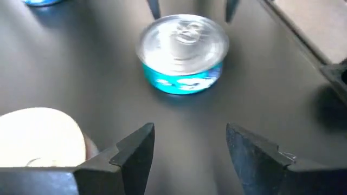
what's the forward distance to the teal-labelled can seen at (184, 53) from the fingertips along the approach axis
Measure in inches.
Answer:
I'd say 2.4 in.
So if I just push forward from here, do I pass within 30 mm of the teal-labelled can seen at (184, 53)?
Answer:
nope
